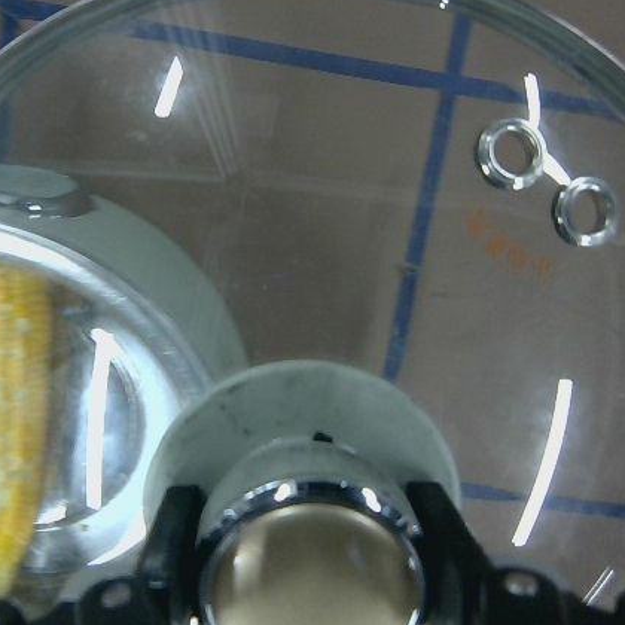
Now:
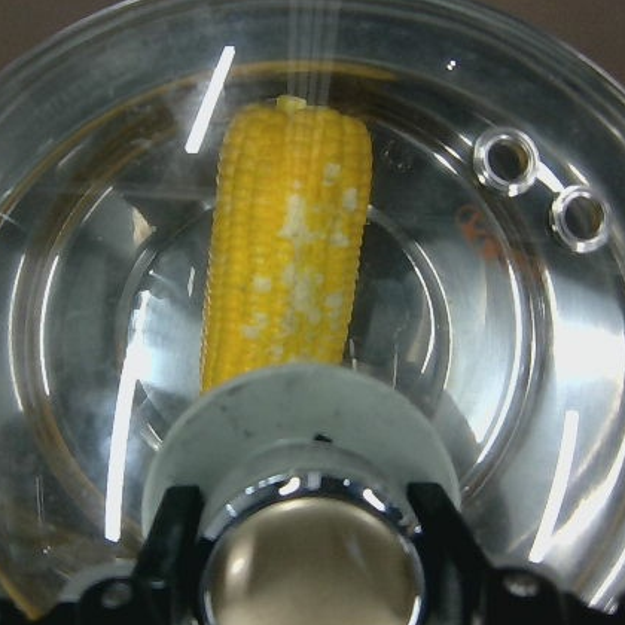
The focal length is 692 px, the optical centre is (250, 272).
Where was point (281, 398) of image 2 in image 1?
moved
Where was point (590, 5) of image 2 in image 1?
[264, 145]
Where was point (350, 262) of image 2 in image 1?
[27, 363]
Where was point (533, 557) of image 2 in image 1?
hidden
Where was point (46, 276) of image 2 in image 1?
out of view
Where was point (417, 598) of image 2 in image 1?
moved
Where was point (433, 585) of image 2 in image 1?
on the gripper
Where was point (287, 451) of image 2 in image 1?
moved
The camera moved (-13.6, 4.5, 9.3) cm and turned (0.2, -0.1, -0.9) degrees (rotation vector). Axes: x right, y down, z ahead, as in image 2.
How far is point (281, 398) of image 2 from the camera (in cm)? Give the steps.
In image 1: it moved, so can't triangulate
Depth ≈ 15.1 cm
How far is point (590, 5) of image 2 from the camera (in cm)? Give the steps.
In image 1: (264, 145)
Lens distortion: small
With the camera's turn undone = (264, 145) rotated by (-0.2, 0.1, 0.9) degrees = (267, 148)
Parallax in x = 267 − 590 = -323 px
Pixels from centre = 267 − 250 = 17 px
Depth = (focal length × move right − pixels from centre × move ahead) ÷ parallax = (692 × (-13.6) − 17 × 9.3) ÷ (-323) = (-9411.2 − 158.1) ÷ (-323) = -9569.3 ÷ (-323) = 29.6 cm
